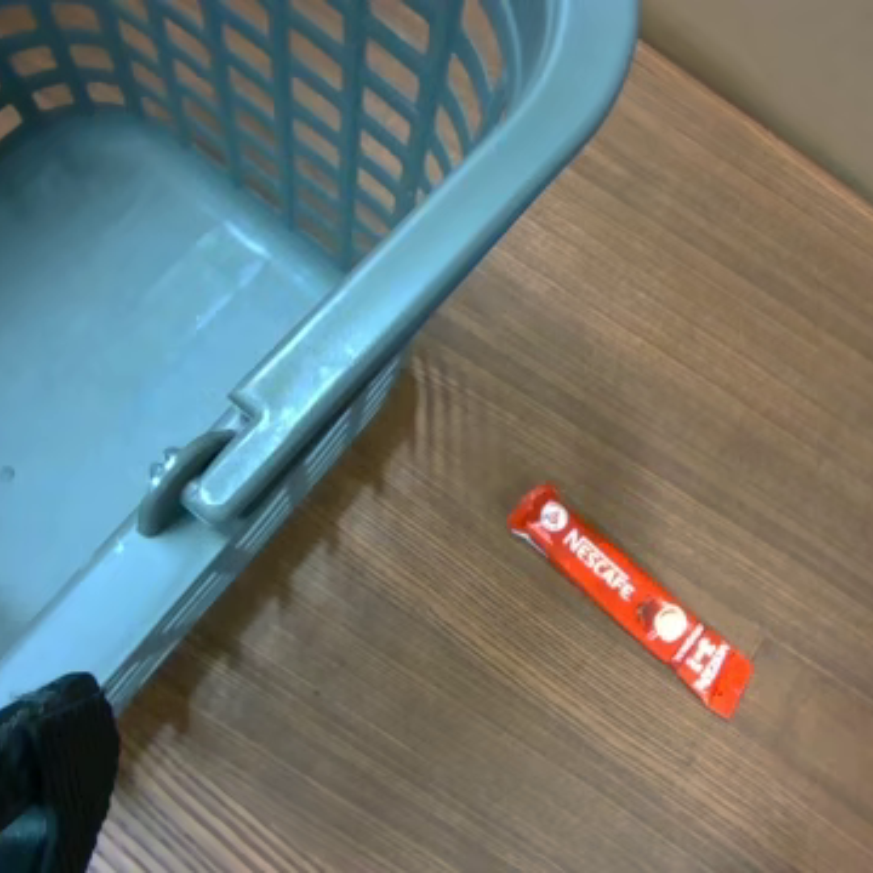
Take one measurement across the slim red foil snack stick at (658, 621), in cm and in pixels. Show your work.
True size ≈ 15.7 cm
Edge pixels: (522, 500), (741, 695)
Apparent size = √((741 - 522)² + (695 - 500)²) = 293 px
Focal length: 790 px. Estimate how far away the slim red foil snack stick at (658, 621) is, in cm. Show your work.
Depth = focal length × true size / apparent size = 790 × 15.7 / 293 = 42.3 cm
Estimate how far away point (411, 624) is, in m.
0.409
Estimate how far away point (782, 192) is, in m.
0.513
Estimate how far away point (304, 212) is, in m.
0.396
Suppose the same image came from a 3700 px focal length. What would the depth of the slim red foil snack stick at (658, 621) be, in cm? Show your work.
Depth = focal length × true size / apparent size = 3700 × 15.7 / 293 = 198.3 cm
